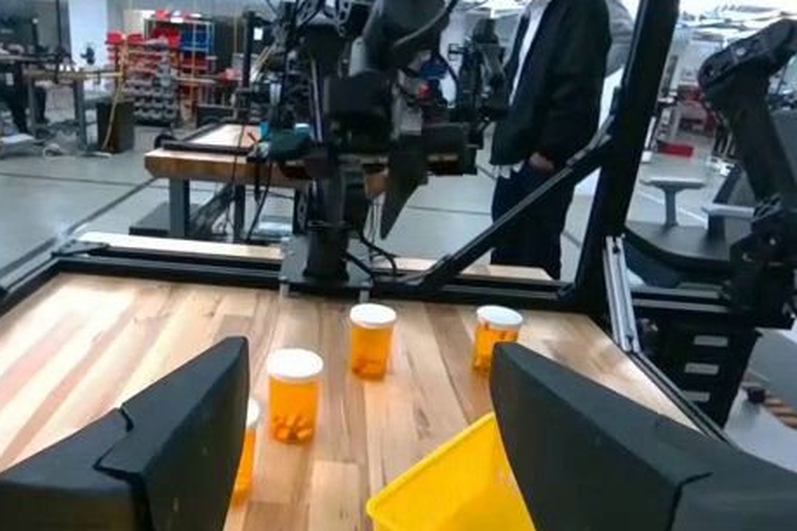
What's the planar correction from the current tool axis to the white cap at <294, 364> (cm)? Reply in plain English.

The alignment correction needed for the white cap at <294, 364> in the gripper frame is 3.7 cm left and 16.7 cm down.

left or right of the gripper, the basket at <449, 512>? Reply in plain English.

Compared with the jaws, the basket at <449, 512> is off to the right.

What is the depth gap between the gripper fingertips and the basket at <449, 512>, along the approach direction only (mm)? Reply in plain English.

Depth-wise, along the approach, the basket at <449, 512> lies in front of the fingers by 214 mm.

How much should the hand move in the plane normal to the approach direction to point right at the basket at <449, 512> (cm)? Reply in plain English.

To line the gripper up with the basket at <449, 512> in its own frame, it should move 7.4 cm right and 23.4 cm down.

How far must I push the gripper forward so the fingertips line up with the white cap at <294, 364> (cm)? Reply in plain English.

The approach-axis offset between the TCP and the white cap at <294, 364> is 30.2 cm.

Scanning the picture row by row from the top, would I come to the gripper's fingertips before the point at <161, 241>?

No.

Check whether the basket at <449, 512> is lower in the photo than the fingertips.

Yes.

